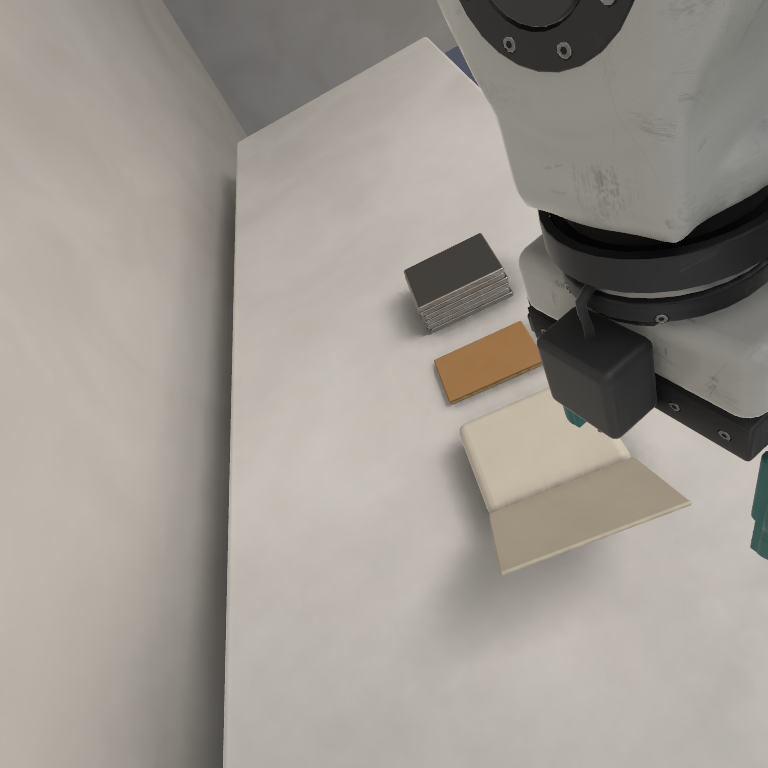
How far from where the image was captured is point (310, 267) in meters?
1.131

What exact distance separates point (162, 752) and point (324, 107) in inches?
66.40

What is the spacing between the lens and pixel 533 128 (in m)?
0.130

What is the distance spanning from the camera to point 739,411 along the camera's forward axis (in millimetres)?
155

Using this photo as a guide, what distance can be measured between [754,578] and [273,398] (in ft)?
2.278

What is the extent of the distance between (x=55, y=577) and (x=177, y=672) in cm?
22.9

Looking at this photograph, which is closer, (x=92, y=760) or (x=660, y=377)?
(x=660, y=377)

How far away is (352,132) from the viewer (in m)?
1.482

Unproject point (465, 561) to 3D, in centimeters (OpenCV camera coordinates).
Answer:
(9.1, 19.9, 60.2)

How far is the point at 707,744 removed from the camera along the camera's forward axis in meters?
0.428

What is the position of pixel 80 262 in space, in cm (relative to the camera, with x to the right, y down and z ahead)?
(-52.8, -21.1, 93.4)

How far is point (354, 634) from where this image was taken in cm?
60.3

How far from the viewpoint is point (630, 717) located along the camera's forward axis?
458mm

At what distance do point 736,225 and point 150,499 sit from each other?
0.868 metres

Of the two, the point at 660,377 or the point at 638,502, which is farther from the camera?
the point at 638,502

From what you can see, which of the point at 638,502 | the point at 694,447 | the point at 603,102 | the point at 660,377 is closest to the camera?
the point at 603,102

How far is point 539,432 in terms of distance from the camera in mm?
606

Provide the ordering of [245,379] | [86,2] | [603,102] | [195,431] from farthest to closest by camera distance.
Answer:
[86,2] → [195,431] → [245,379] → [603,102]

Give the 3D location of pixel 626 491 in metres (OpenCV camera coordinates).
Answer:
(0.217, 0.096, 0.479)

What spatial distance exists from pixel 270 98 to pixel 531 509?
168.28 inches

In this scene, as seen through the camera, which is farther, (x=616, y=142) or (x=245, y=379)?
(x=245, y=379)

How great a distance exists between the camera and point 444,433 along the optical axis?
28.46 inches

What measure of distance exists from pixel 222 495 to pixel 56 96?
0.882 meters
